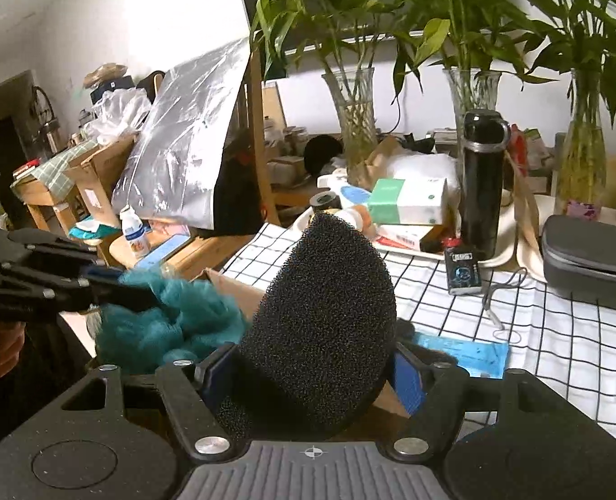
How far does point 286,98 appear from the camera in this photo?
140.4 centimetres

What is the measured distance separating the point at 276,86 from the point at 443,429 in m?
1.549

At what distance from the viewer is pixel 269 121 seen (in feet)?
4.522

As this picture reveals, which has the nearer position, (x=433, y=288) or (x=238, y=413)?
(x=238, y=413)

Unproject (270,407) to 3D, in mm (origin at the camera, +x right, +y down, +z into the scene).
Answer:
(-14, 57, 114)

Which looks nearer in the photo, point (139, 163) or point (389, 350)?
point (389, 350)

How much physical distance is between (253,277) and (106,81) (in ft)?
5.823

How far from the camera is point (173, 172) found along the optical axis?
0.840 m

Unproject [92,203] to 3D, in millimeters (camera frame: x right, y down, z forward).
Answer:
(-829, -188, 1107)

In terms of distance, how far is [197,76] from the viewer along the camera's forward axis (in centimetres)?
88.9

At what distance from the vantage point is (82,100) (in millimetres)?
2143

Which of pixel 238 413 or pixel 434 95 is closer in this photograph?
pixel 238 413

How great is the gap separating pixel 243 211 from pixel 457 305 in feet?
2.001

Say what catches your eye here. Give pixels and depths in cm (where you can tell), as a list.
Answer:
- black flask (483, 180): 44.2 cm
- pouf (173, 320)
- black-and-white checked cloth (544, 338): 35.0 cm
- large black foam sponge (327, 311): 11.9 cm
- blue packet (467, 352): 36.2 cm
- grey zip case (598, 261): 32.9 cm

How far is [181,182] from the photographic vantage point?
0.821 meters

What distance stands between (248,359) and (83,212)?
5.269 feet

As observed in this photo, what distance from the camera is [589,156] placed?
0.434m

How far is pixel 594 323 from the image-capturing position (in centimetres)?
33.7
